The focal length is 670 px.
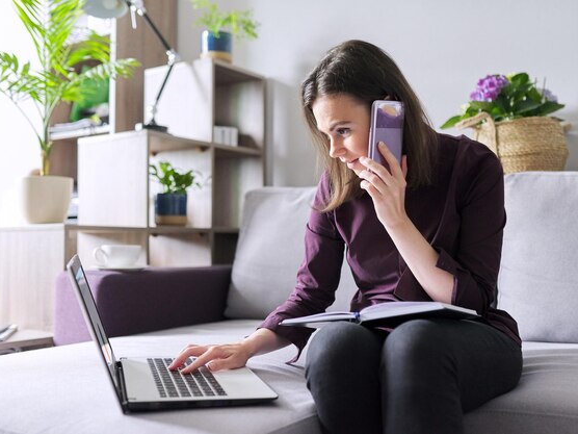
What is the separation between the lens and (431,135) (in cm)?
127

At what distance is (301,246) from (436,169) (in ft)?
2.69

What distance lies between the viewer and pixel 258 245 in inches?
83.5

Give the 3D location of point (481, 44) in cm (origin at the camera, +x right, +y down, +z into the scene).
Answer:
(65, -58, 227)

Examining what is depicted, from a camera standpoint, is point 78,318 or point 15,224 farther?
point 15,224

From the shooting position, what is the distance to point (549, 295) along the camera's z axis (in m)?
1.61

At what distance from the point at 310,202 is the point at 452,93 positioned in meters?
0.67

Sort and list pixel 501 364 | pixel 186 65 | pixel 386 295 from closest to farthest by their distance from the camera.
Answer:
1. pixel 501 364
2. pixel 386 295
3. pixel 186 65

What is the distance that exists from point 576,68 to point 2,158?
310 cm

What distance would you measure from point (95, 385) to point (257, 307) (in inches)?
37.3

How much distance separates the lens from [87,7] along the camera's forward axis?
7.31 ft

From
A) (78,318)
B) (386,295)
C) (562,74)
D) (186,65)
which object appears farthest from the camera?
(186,65)

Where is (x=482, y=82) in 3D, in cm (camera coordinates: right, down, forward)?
(57, -39, 198)

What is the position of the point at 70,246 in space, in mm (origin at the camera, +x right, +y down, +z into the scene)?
(-654, 87, 2007)

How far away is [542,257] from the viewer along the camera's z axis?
1653mm

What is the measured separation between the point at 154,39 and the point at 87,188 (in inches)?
31.8

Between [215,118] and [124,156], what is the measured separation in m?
0.59

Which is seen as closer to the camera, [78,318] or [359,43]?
[359,43]

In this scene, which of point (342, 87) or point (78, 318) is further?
point (78, 318)

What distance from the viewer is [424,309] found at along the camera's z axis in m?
0.97

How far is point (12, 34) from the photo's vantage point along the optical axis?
149 inches

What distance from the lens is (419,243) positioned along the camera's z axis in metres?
1.15

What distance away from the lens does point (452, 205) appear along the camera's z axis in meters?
1.23
